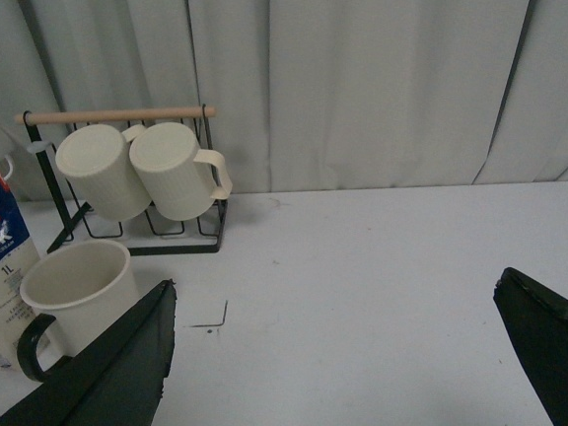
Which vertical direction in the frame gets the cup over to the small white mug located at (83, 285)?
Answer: down
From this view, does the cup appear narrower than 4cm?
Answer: no
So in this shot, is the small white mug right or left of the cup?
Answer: left
